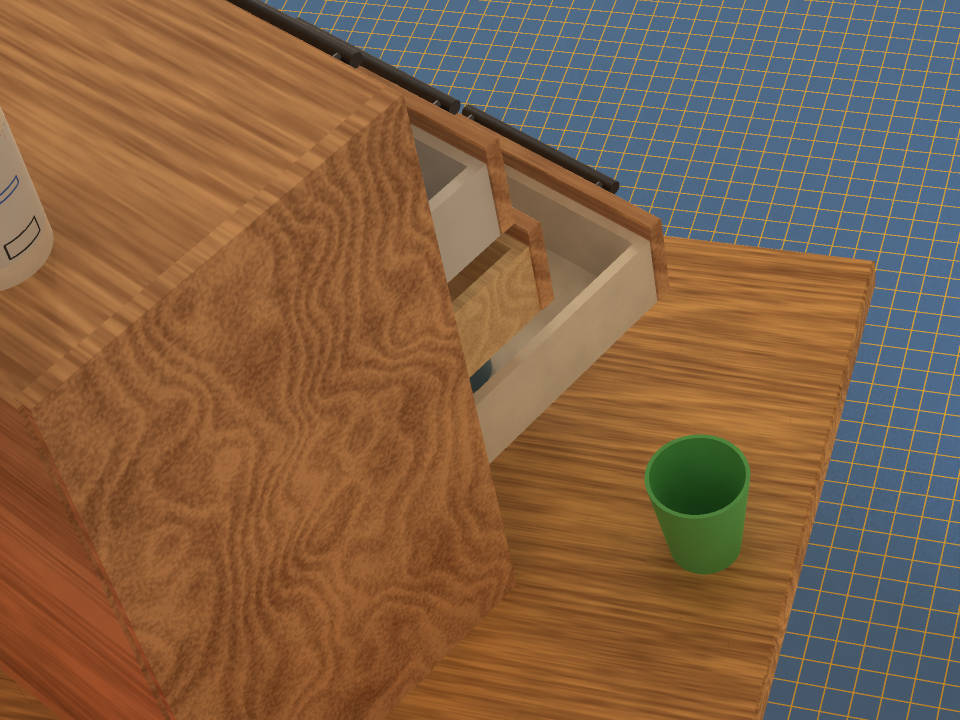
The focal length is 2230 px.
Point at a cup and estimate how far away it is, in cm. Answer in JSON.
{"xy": [698, 490], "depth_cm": 155.4}
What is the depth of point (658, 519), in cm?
151.6
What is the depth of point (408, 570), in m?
1.442
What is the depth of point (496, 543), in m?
1.513
